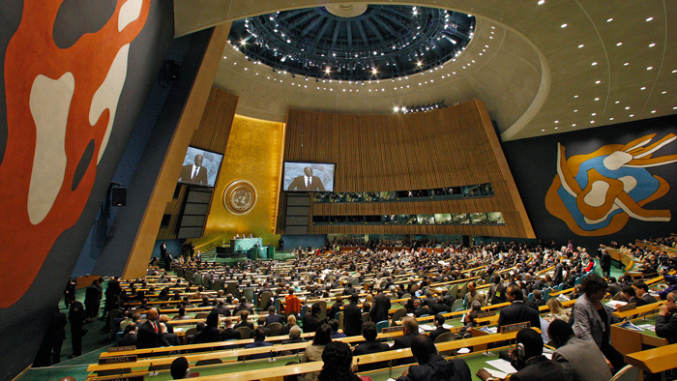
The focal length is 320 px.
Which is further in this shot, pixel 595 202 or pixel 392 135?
pixel 392 135

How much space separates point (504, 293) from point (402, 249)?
18.2 metres

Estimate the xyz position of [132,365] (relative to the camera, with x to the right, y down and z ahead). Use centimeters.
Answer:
(-206, 175, 319)

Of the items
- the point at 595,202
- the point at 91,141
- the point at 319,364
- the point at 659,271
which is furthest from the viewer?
the point at 595,202

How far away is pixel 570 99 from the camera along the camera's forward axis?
1455 centimetres

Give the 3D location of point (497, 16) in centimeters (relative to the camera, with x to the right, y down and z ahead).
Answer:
(516, -564, 1030)

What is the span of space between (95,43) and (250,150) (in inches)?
891

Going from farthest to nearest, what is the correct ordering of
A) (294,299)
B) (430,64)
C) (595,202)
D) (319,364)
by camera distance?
(430,64) > (595,202) > (294,299) > (319,364)

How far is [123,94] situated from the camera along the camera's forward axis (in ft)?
16.5

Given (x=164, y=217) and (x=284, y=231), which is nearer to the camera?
(x=164, y=217)

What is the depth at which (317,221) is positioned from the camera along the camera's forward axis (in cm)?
2767

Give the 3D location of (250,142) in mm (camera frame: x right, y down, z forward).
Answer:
(-7131, -3900, 25844)

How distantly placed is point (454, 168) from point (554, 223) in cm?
731

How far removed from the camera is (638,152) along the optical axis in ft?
54.6

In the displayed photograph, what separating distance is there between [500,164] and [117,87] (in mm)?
21572

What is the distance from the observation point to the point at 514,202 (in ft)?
66.4

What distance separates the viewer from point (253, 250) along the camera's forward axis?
21172mm

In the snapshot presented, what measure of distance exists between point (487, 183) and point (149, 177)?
66.9ft

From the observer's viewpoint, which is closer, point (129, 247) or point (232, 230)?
point (129, 247)

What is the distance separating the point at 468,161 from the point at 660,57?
1244 cm

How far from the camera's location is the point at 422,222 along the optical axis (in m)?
25.3

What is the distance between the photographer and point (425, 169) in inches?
1000

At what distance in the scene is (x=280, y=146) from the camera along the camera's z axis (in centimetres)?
2692
